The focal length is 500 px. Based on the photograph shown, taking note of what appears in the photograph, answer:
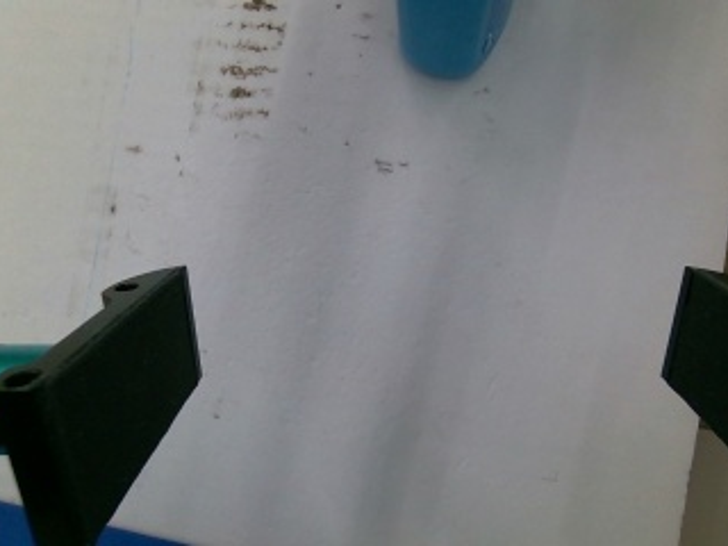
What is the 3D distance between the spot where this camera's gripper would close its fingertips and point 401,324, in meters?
0.121

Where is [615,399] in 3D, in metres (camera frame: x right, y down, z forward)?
(0.115, 0.058, 0.221)

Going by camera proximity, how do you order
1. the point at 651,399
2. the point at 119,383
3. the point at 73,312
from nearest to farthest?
the point at 119,383 < the point at 651,399 < the point at 73,312

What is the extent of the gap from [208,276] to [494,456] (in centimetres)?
16.1

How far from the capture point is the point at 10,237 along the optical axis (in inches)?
10.13

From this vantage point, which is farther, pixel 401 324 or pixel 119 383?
pixel 401 324

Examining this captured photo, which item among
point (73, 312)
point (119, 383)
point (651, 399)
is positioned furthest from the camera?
point (73, 312)

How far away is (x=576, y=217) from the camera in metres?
0.226

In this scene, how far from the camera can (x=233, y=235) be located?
244 millimetres

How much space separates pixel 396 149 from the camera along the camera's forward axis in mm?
237

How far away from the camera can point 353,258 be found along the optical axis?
23.7cm

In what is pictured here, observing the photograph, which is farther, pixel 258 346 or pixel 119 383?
pixel 258 346

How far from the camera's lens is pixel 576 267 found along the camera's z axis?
225 mm

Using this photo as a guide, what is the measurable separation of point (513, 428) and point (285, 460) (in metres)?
0.108

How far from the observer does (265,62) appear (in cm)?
24.6

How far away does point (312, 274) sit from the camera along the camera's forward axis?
0.239m

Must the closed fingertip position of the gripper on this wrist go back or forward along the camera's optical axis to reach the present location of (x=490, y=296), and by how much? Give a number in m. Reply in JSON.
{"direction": "forward", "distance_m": 0.116}

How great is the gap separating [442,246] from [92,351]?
0.182m

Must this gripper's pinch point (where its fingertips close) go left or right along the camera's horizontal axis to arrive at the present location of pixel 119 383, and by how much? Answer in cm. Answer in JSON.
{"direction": "left", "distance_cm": 5.1}

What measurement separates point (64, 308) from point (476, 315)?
20.3 cm

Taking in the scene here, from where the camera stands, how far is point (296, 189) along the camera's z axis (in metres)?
0.242

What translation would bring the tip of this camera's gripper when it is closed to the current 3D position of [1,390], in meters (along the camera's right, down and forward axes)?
(-0.056, 0.006, -0.055)

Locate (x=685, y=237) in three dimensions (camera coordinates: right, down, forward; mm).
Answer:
(149, -16, 220)

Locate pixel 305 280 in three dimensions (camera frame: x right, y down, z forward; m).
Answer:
(-0.028, 0.004, 0.239)

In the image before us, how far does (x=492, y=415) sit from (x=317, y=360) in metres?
0.086

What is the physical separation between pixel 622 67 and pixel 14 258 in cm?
31.3
